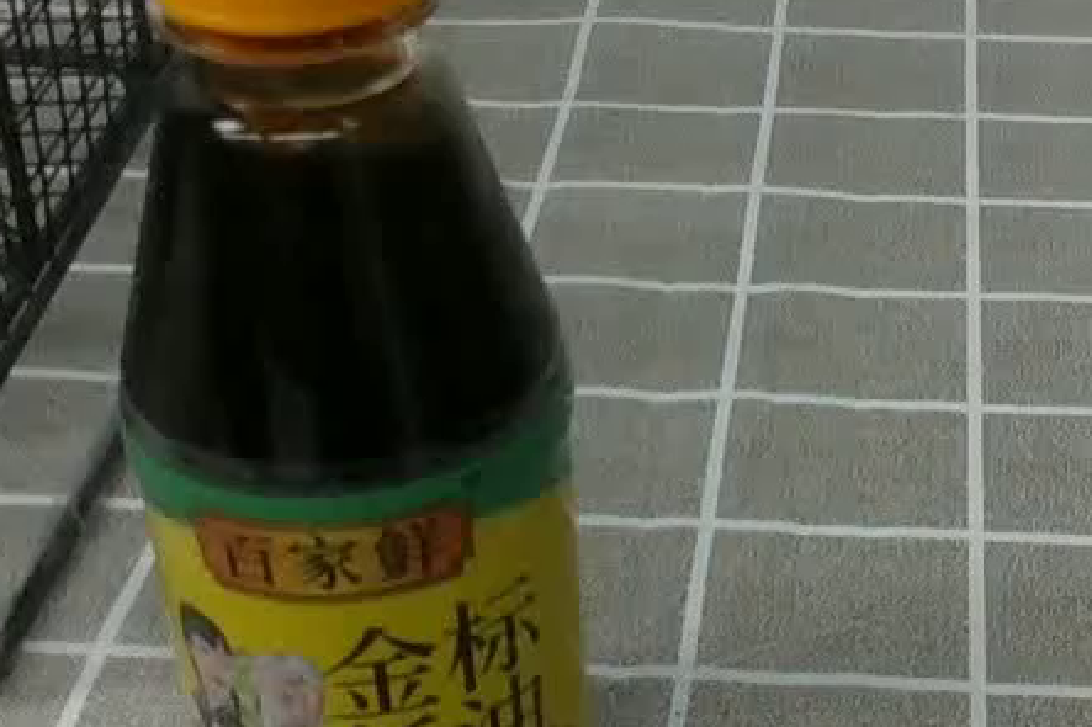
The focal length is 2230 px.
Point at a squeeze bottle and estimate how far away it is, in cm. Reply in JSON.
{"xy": [356, 410], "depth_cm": 26.3}
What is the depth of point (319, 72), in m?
0.25
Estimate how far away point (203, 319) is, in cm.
26.0
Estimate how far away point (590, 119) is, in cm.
53.3
